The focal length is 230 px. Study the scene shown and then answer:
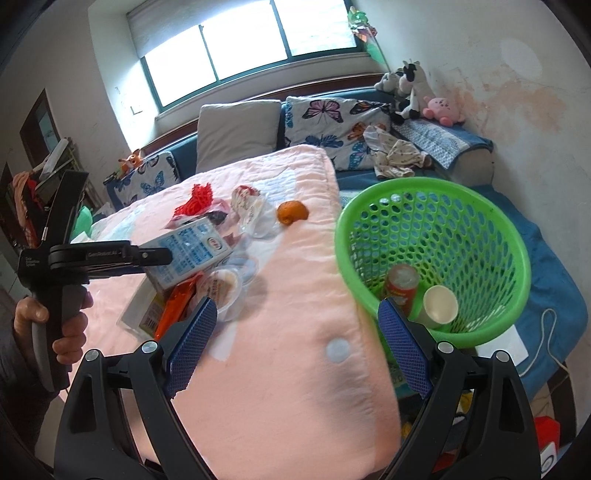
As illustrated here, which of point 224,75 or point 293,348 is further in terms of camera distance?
point 224,75

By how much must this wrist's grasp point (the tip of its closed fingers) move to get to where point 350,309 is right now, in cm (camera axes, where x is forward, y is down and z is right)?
(7.9, 3.3, 5.0)

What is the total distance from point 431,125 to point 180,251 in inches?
44.81

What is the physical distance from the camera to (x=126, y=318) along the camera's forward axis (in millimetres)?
212

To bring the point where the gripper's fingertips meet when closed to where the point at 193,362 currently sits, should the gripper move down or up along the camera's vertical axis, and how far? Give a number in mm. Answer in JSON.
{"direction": "down", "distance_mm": 18}

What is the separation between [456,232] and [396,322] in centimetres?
33.4

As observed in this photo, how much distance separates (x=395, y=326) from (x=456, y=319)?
1.178ft

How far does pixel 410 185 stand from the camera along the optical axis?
0.32 meters

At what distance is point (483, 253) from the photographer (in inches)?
10.91

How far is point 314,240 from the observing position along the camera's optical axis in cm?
29.3

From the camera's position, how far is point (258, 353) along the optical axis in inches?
7.81

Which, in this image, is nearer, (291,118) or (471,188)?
(471,188)

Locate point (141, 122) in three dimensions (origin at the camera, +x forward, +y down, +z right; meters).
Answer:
(1.463, -1.025, -1.373)

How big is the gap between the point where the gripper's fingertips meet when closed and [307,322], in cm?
9.5

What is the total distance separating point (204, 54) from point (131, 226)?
1965 millimetres

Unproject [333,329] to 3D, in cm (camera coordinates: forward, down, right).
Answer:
(19.9, 8.5, 3.4)

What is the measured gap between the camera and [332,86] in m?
1.33

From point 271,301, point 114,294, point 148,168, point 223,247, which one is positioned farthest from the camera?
point 148,168

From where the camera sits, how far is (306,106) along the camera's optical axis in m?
1.09

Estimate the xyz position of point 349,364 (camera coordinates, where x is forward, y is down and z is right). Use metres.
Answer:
(0.170, 0.108, 0.044)

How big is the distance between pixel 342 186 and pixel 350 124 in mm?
397

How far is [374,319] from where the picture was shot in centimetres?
19.8

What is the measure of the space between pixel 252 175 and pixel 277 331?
397mm

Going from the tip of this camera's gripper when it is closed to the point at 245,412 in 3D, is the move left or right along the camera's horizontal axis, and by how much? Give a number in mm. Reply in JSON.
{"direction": "left", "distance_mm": 47}

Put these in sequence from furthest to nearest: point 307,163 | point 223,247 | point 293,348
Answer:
point 307,163 > point 223,247 > point 293,348

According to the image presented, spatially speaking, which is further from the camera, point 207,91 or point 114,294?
point 207,91

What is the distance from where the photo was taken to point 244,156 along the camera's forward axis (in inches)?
45.69
